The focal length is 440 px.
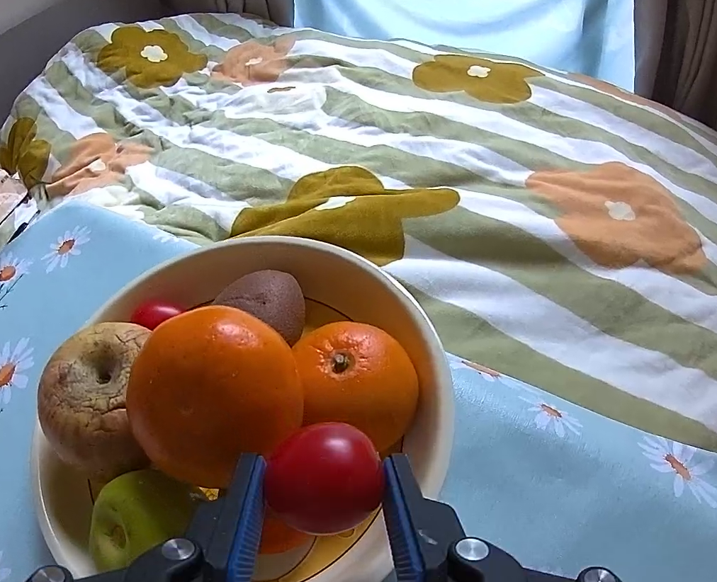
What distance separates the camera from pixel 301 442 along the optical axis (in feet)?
0.362

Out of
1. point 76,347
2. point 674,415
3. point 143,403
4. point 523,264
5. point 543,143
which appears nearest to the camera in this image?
point 143,403

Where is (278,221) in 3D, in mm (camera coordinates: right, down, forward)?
(-110, -98, 599)

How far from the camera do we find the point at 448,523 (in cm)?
8.5

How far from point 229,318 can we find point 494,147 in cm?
64.3

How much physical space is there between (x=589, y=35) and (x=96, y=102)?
1367 mm

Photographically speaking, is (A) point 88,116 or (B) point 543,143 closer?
(B) point 543,143

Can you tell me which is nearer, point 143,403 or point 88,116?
point 143,403

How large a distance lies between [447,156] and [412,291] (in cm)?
29.0

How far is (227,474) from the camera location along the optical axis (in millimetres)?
123

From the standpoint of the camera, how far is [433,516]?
3.45 inches

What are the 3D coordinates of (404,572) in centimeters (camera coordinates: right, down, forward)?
(1.1, 5.8, 7.7)

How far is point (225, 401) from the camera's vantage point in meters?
0.117

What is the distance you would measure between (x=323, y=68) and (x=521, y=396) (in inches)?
36.09

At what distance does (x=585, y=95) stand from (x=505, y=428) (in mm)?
856

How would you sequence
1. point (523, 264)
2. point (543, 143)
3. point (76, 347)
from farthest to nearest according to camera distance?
point (543, 143) → point (523, 264) → point (76, 347)

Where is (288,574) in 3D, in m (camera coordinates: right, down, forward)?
(-0.026, 0.111, 0.143)

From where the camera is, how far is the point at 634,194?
56.1cm

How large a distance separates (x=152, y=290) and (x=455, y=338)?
11.99 inches

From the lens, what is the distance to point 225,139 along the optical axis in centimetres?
78.2

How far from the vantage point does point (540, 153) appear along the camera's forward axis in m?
0.651

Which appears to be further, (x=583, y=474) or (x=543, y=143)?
(x=543, y=143)

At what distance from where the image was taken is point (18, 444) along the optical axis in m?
0.196
